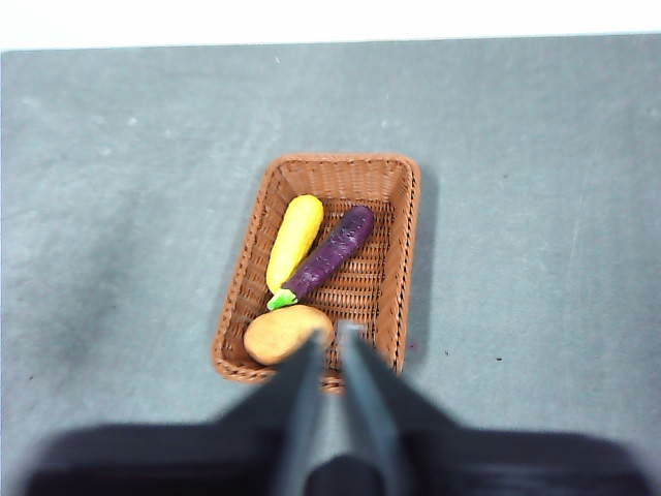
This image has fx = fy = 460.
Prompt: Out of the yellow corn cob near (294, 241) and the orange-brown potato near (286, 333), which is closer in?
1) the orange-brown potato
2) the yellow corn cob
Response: 1) the orange-brown potato

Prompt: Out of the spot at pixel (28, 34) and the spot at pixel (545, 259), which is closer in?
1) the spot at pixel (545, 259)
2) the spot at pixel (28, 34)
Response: 1) the spot at pixel (545, 259)

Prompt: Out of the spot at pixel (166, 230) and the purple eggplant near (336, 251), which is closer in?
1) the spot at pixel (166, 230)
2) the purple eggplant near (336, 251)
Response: 2) the purple eggplant near (336, 251)

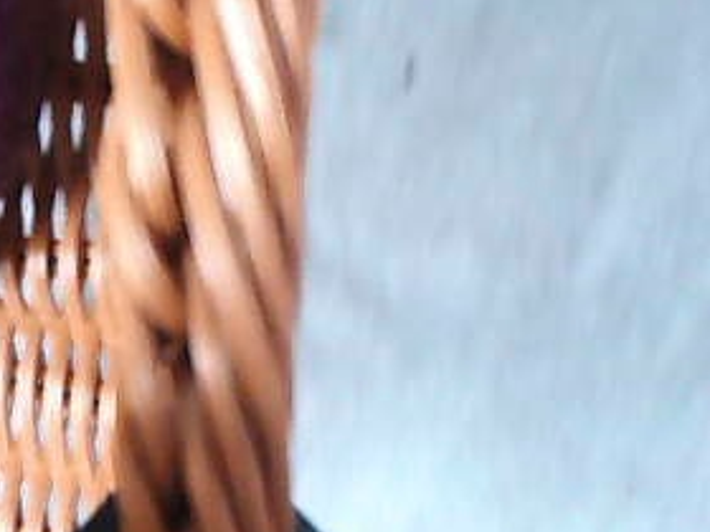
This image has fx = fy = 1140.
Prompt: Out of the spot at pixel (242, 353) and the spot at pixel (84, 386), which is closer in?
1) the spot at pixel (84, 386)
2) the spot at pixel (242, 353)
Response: 2) the spot at pixel (242, 353)

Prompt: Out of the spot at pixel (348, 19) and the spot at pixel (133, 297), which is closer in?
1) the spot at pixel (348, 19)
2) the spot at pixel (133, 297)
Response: 2) the spot at pixel (133, 297)

